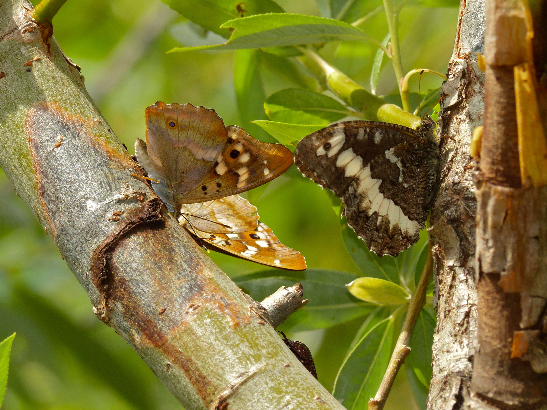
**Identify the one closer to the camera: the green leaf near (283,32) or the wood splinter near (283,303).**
Closer: the wood splinter

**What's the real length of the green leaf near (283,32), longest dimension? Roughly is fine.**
About 6cm, I think.

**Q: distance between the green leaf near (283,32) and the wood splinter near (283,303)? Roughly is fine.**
Around 8cm.

